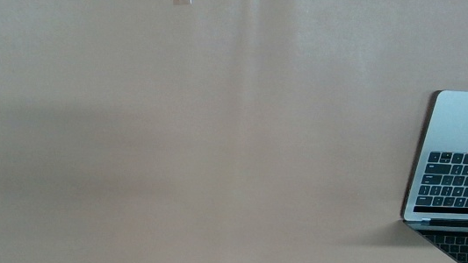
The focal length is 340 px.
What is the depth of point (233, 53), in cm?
46.5
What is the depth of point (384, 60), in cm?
47.7
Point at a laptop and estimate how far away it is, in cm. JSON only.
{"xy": [447, 197], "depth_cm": 55.2}
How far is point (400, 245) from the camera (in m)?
0.585
